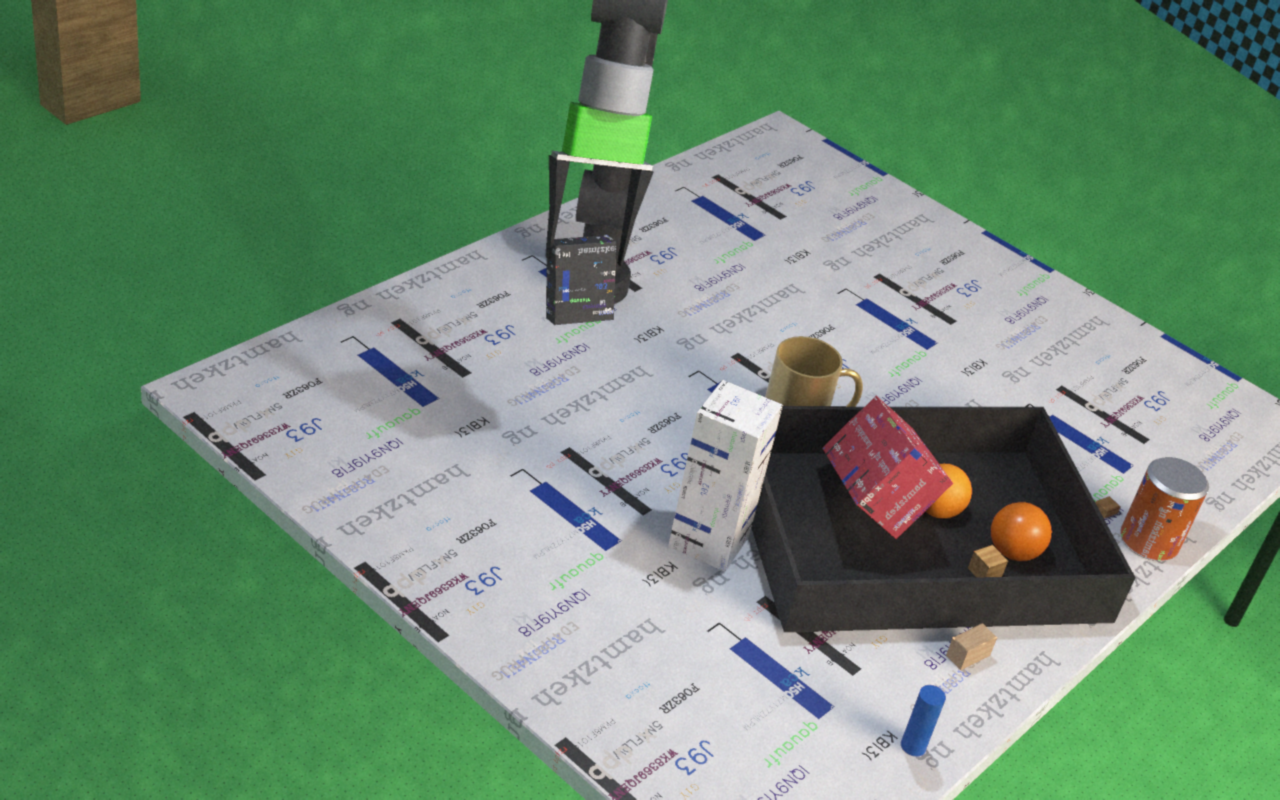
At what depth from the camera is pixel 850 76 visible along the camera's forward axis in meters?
4.395

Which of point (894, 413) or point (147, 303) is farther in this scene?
point (147, 303)

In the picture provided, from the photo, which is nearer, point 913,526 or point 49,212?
point 913,526

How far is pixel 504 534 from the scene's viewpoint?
6.334ft

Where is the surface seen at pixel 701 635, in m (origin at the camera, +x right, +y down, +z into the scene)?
(0.067, 0.257, 1.853)

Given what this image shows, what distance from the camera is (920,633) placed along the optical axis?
1.904 meters

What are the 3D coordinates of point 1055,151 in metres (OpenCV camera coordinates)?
(1.038, -0.621, 4.242)

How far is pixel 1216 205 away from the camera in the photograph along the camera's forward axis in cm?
414.8

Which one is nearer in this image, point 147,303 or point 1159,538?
point 1159,538

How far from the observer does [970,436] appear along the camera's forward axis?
2145mm

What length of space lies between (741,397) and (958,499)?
335mm

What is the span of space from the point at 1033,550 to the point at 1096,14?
332.1 cm

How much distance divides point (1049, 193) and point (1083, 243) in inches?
8.27

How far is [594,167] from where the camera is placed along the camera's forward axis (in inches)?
86.94

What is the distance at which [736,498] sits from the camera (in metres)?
1.867

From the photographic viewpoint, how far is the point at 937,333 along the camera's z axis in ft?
7.754

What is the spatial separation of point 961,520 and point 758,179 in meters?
0.766

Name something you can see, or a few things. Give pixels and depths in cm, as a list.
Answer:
- can (1164,508): 200.4 cm
- box (581,280): 189.3 cm
